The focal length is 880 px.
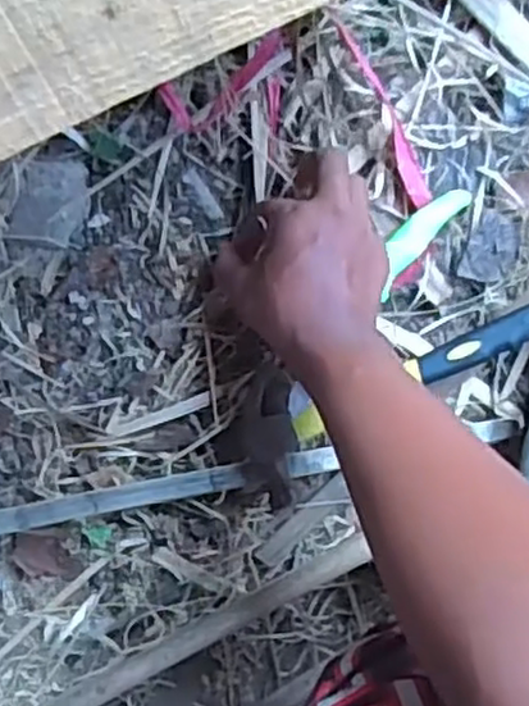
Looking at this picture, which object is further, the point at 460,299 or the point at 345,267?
the point at 460,299

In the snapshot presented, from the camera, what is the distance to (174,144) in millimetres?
592

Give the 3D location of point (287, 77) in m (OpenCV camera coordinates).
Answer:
(0.015, -0.182, 0.587)

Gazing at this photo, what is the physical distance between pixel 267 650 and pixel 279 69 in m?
0.424

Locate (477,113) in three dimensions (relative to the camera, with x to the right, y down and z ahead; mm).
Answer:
(144, -163, 611)

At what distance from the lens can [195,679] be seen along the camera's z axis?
2.182ft

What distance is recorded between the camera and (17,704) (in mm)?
645

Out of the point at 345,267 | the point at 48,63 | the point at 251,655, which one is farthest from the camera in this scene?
the point at 251,655

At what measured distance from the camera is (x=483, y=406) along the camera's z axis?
0.641 meters

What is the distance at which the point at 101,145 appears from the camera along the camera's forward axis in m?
0.583

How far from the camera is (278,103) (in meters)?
0.589

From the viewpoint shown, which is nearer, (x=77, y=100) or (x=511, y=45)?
(x=77, y=100)

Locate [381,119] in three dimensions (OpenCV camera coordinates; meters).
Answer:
(0.078, -0.157, 0.600)

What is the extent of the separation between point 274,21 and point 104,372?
0.363 m

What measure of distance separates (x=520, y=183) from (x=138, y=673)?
0.426m

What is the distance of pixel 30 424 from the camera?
60.8cm

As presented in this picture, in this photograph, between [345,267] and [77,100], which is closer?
[77,100]

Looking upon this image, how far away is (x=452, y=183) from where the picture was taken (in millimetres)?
610

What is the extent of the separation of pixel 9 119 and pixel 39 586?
42.9 cm

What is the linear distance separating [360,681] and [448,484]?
0.417 feet

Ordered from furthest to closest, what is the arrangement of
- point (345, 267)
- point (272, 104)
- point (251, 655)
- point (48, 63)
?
point (251, 655) > point (272, 104) > point (345, 267) > point (48, 63)

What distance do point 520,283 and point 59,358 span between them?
327mm

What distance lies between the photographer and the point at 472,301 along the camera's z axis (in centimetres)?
63.0
